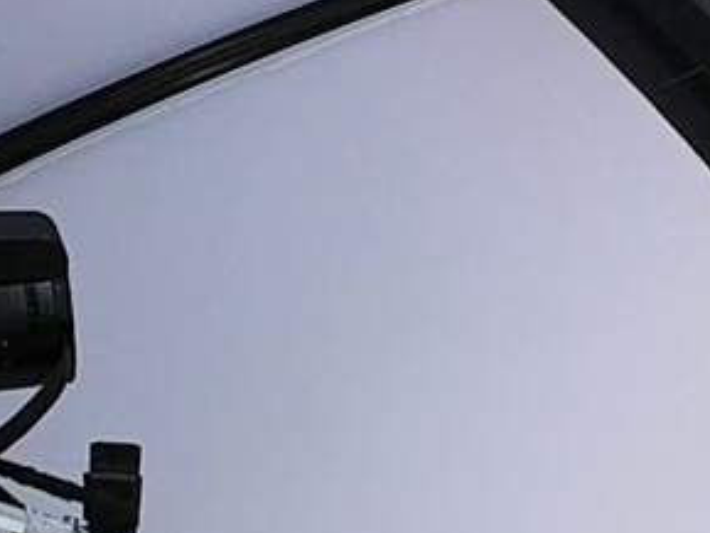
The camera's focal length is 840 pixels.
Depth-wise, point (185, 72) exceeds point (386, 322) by 130 mm.
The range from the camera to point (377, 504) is 684 mm.
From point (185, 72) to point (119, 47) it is 82 mm.
